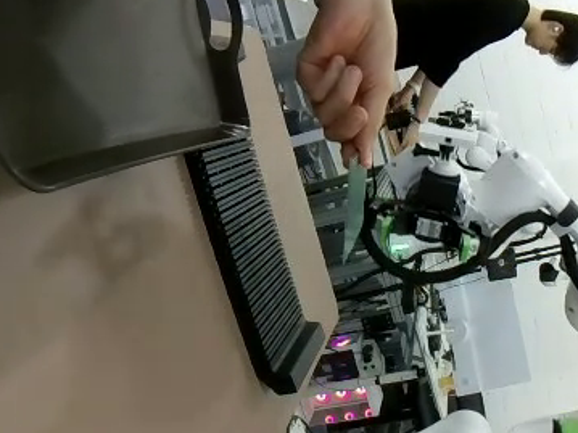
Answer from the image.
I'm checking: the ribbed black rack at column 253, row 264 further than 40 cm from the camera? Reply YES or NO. YES.
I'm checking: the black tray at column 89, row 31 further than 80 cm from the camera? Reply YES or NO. NO.
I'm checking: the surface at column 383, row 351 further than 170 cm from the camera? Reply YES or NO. YES.
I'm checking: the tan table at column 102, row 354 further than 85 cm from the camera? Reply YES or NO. NO.
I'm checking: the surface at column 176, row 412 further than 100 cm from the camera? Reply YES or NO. NO.
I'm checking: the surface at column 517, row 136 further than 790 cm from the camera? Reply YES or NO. NO.
